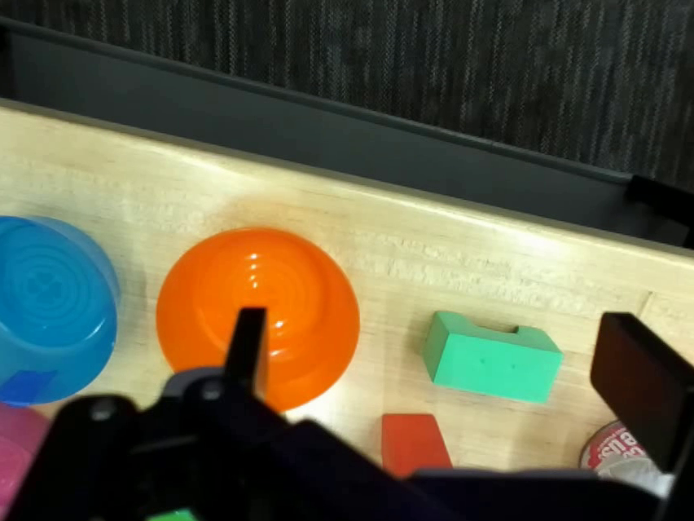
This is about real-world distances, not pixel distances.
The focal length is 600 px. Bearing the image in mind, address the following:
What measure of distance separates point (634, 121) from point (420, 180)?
0.50 metres

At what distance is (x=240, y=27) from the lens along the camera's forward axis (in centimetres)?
133.2

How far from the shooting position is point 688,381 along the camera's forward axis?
127 millimetres

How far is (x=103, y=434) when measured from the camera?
9.7 cm

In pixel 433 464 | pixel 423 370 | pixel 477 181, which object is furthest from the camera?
pixel 477 181

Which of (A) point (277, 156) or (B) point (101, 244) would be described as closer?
(B) point (101, 244)

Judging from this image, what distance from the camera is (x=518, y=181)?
1445 millimetres

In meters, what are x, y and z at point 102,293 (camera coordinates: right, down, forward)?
(-0.161, 0.021, 0.386)

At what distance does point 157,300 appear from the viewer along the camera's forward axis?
1.188 feet

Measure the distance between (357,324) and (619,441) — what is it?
200mm

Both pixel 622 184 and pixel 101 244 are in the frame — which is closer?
pixel 101 244

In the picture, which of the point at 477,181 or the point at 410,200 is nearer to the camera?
the point at 410,200

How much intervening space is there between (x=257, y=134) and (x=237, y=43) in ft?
0.67

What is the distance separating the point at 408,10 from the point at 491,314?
1083 mm

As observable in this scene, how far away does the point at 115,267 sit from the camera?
388mm

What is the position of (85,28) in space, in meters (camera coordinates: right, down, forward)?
(-0.593, -0.524, 1.334)

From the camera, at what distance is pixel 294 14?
1321 millimetres

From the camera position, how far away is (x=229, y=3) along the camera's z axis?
1314mm

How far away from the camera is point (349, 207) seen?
1.244 ft

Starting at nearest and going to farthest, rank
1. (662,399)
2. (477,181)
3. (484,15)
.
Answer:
(662,399) < (484,15) < (477,181)

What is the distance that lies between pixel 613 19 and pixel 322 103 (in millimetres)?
655

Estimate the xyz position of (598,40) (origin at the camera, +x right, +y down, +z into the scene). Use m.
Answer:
(0.550, -0.483, 1.339)

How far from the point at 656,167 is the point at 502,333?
1.25 metres
